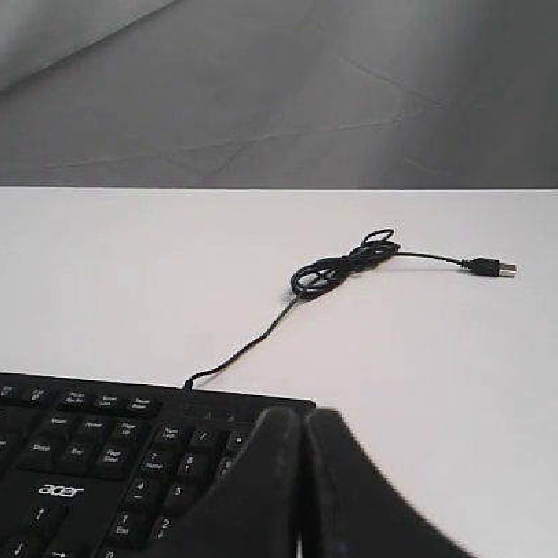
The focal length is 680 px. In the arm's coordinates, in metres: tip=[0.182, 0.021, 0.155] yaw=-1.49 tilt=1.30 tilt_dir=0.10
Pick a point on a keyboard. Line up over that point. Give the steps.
Keyboard: pixel (7, 489)
Going straight down, the gripper lands: below the image
Error right in the image ~ -0.148 m
Error up in the image ~ 0.143 m
Image right, in the arm's axes = (cos(yaw), sin(yaw)) = (cos(-1.49), sin(-1.49)) = (0.081, -0.997)
Image up, in the arm's axes = (-sin(yaw), cos(yaw)) = (0.997, 0.081)
Move = error right * image right + error up * image up = -0.148 * (0.081, -0.997) + 0.143 * (0.997, 0.081) = (0.131, 0.159) m
New position = tip + move = (0.182, 0.021) + (0.131, 0.159) = (0.313, 0.180) m
Distance to move = sqrt(0.131**2 + 0.159**2) = 0.206 m
Lined up before the move (within 0.02 m)? 0.206 >= 0.02, so no
